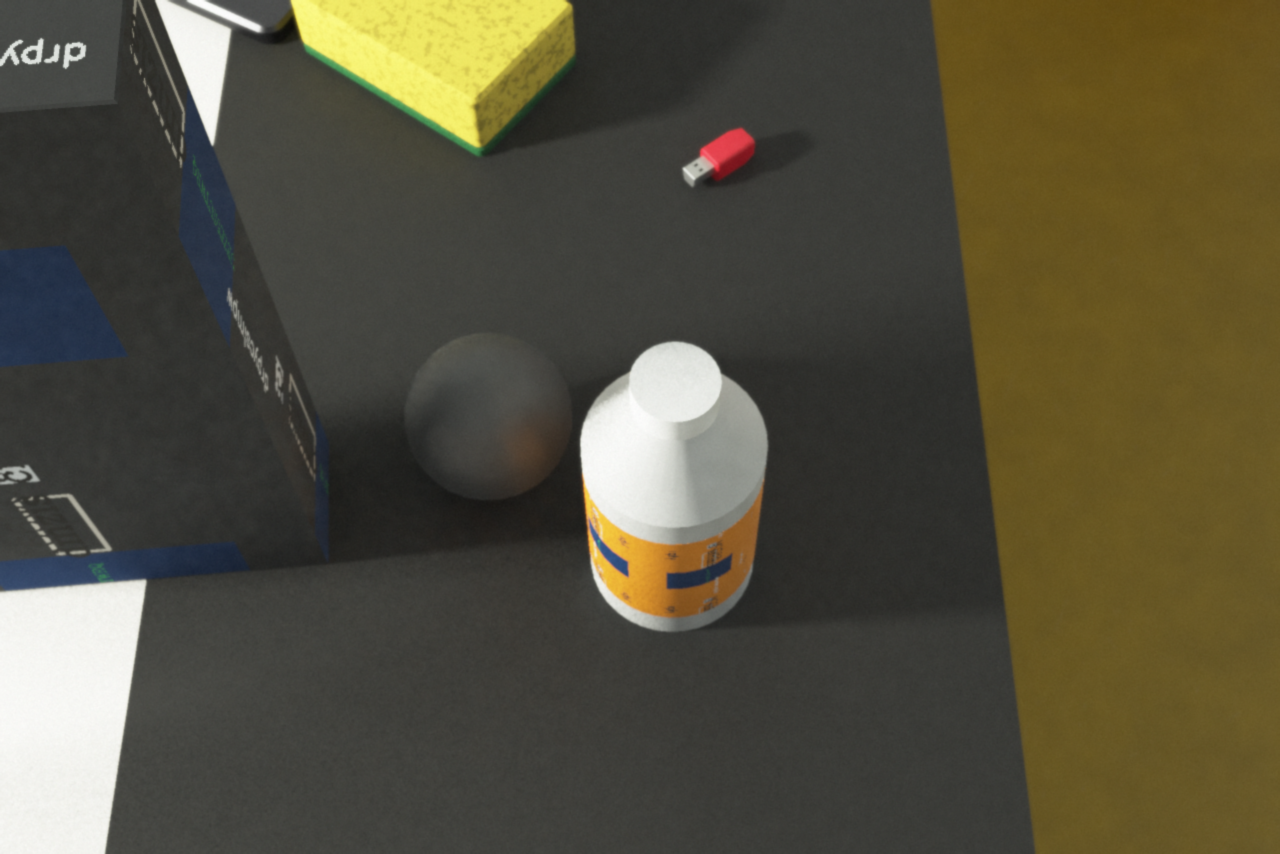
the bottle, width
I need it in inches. 2.4
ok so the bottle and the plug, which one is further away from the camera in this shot plug
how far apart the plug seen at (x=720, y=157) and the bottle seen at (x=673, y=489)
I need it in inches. 9.3
